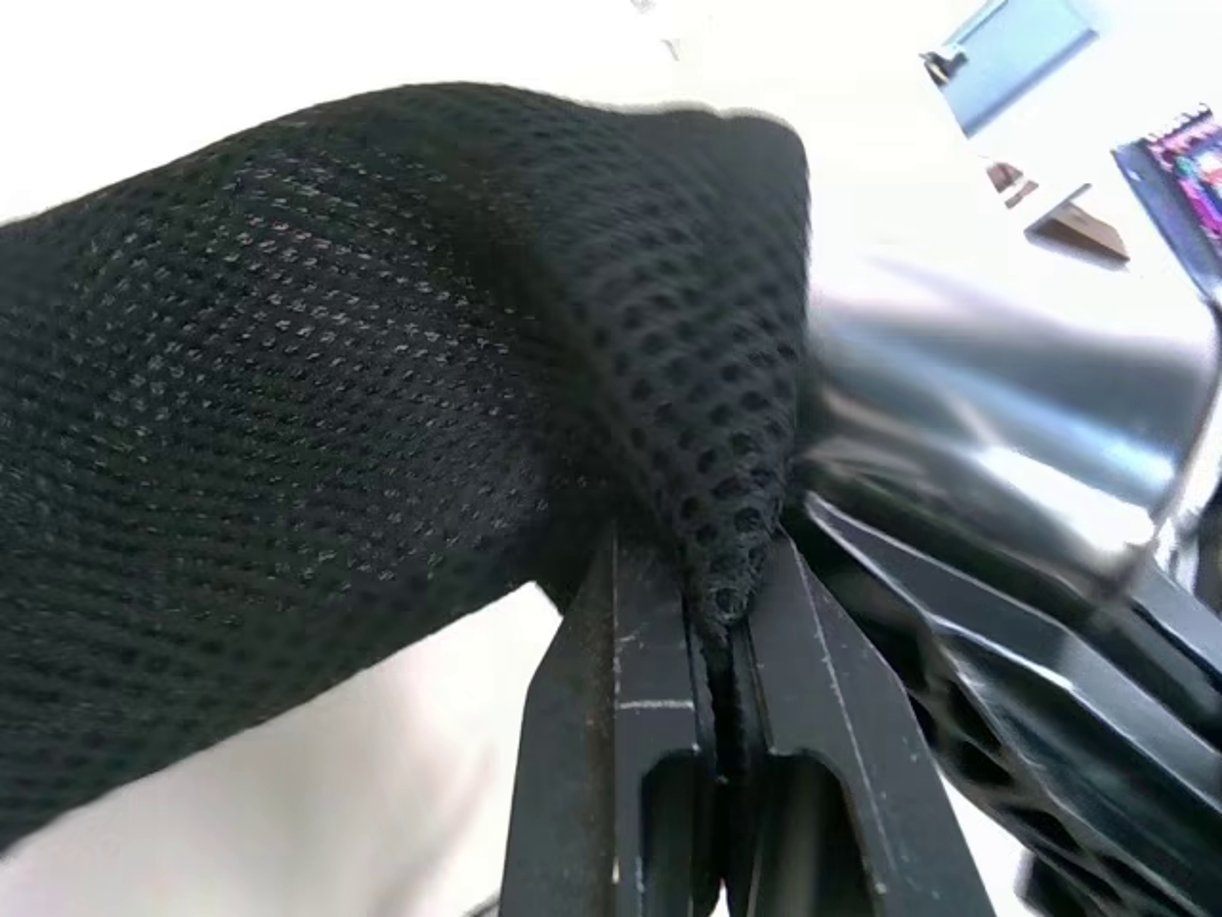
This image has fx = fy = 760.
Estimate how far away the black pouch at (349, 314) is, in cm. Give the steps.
Real span ≈ 6.9 cm
Edge pixels: (293, 112), (438, 629)
Span in the image = √((438 − 293)² + (629 − 112)²) = 537 px
Distance = focal length × real span ÷ span in the image = 760 × 6.9 ÷ 537 = 9.8 cm
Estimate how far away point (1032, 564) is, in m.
0.080
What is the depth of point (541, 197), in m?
0.087
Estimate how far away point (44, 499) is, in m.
0.087
